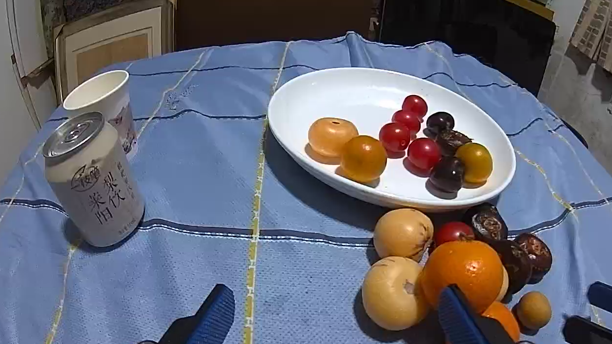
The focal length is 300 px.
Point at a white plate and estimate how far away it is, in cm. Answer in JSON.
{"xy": [363, 96], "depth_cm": 36.0}
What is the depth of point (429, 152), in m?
0.254
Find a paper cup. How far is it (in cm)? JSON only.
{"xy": [105, 92], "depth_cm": 20.6}
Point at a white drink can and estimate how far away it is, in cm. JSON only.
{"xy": [89, 176], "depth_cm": 14.3}
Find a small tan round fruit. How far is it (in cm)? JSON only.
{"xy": [393, 299], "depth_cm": 15.6}
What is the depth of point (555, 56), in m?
1.205
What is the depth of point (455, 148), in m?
0.275
